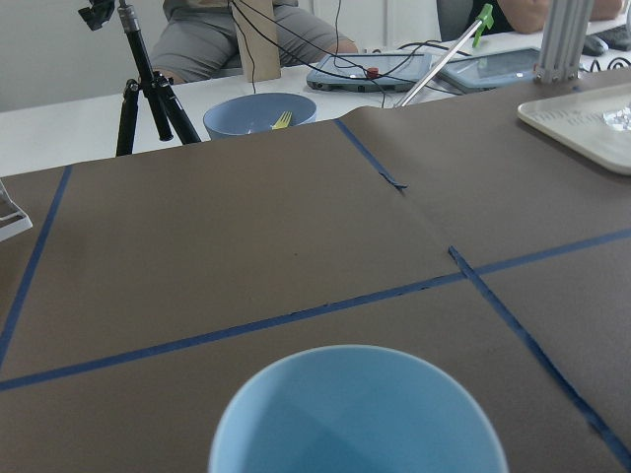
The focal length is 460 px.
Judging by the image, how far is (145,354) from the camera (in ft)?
1.183

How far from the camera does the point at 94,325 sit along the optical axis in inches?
15.33

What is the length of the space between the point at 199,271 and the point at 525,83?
25.81 inches

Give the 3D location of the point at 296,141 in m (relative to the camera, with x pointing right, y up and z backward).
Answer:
(-0.029, 0.141, -0.663)

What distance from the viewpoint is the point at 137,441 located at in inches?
11.85

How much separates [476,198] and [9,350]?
47.0 cm

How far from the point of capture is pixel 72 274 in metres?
0.447

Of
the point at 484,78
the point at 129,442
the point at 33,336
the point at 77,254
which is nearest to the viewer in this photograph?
the point at 129,442

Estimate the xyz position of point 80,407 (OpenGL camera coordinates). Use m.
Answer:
(-0.167, -0.120, -0.324)

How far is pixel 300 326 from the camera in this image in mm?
373

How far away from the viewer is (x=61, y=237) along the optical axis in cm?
50.2

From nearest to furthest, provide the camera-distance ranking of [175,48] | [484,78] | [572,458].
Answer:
[572,458]
[484,78]
[175,48]

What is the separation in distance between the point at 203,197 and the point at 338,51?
0.962 meters

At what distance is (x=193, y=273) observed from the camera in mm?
437

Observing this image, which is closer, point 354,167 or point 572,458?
point 572,458

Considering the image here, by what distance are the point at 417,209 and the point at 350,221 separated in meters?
0.076

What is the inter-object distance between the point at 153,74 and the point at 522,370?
0.627m

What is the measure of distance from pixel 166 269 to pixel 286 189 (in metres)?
0.178

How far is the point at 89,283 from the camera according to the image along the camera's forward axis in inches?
17.11

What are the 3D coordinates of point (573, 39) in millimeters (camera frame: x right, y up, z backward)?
(413, 320, -732)

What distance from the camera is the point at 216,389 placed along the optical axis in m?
0.330

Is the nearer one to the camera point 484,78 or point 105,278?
point 105,278

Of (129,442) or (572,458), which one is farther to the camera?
(129,442)
